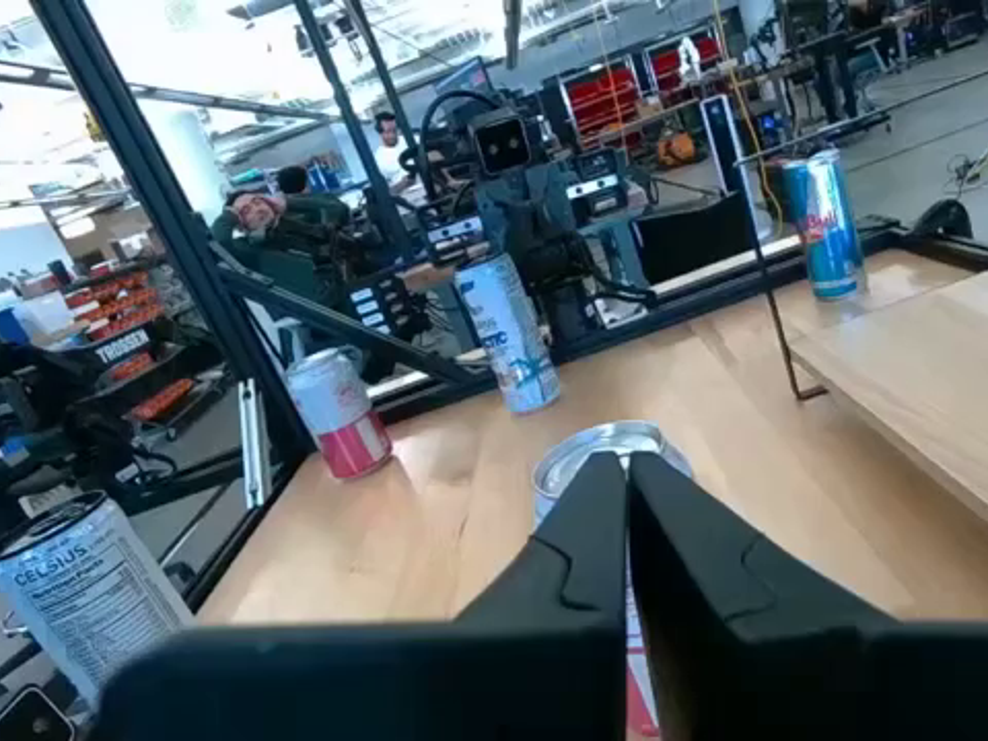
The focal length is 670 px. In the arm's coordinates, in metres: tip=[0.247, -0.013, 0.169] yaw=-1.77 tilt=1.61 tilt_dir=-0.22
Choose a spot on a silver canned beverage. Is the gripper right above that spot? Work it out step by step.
Silver canned beverage: pixel (81, 583)
Where the gripper would land: below the picture
Offset right in the picture ≈ -0.266 m
Offset up in the picture ≈ 0.165 m
Picture right, in the arm's axes = (cos(yaw), sin(yaw)) = (cos(-1.77), sin(-1.77)) = (-0.198, -0.980)
Picture up, in the arm's axes = (-sin(yaw), cos(yaw)) = (0.980, -0.198)
Move = offset right × picture right + offset up × picture up = -0.266 × (-0.198, -0.980) + 0.165 × (0.980, -0.198) = (0.214, 0.228) m
New position = tip + move = (0.247, -0.013) + (0.214, 0.228) = (0.461, 0.215) m
Distance to move = √(0.214² + 0.228²) = 0.313 m
Lined up (within 0.02 m)? 0.313 ≥ 0.02, so no
